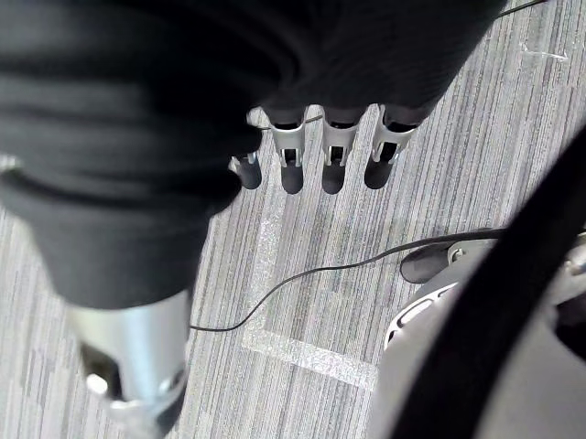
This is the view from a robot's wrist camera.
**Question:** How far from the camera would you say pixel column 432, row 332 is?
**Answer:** That's 12.1 cm.

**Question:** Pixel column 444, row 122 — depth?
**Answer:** About 54.1 cm.

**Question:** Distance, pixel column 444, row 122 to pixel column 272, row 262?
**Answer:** ~45.8 cm

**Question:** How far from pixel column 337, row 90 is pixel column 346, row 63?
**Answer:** Approximately 1.0 cm.

